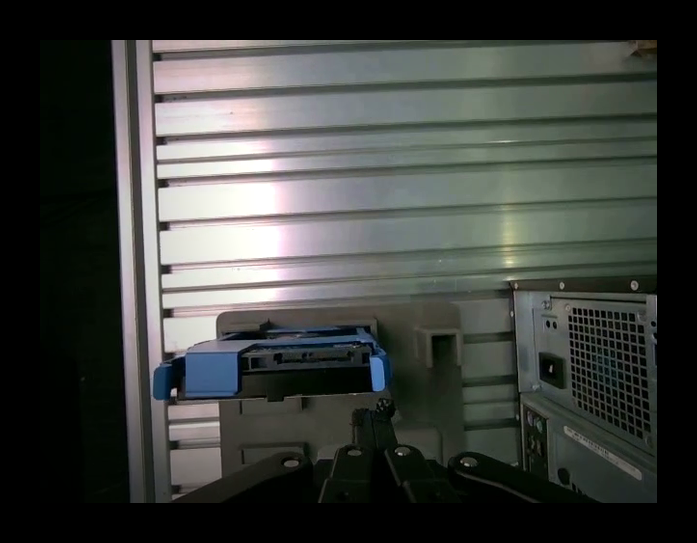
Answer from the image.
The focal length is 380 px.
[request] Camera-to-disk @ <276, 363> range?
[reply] 7.6 inches
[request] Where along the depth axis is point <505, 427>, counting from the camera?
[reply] 13.7 inches
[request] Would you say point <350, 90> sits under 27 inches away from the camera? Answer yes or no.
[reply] yes
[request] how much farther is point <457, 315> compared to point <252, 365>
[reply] 6.1 inches
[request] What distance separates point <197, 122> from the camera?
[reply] 13.8 inches
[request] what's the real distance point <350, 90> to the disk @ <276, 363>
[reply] 10.8 inches
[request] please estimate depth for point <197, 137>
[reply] 13.8 inches
